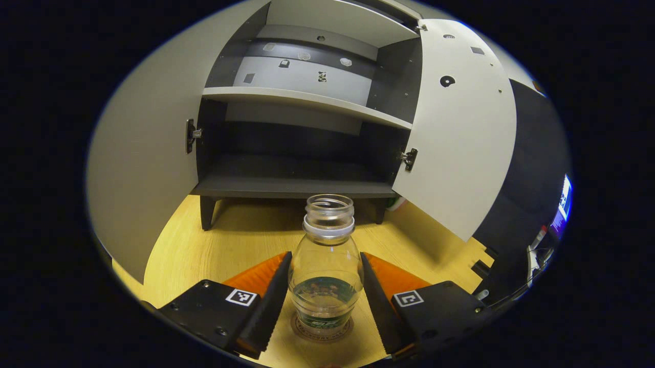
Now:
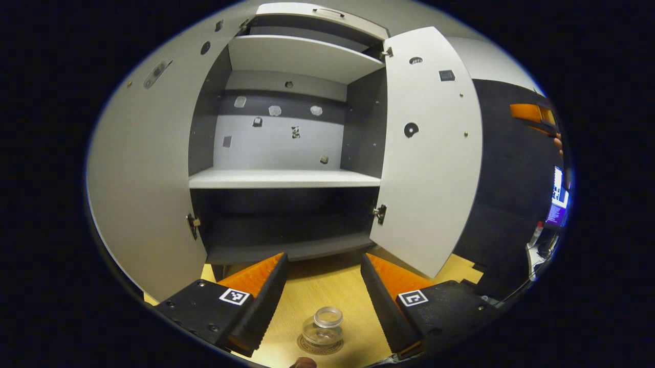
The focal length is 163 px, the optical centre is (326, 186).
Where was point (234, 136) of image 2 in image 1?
[257, 74]
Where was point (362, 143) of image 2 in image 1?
[391, 95]
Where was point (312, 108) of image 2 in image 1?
[342, 59]
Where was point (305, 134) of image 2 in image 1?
[331, 80]
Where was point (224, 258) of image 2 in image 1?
[218, 187]
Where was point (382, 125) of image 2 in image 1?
[415, 79]
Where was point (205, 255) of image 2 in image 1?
[196, 182]
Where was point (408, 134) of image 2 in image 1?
[444, 84]
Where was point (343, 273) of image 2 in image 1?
[355, 230]
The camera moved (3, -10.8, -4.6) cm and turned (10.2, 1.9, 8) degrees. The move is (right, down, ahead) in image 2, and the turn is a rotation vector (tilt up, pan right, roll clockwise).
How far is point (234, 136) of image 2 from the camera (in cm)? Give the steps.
Same point in image 1: (257, 74)
Lens distortion: too large to triangulate
Depth by eye ≈ 47.6 cm
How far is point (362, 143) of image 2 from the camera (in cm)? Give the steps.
Same point in image 1: (391, 95)
Lens distortion: too large to triangulate
Depth by eye ≈ 51.2 cm
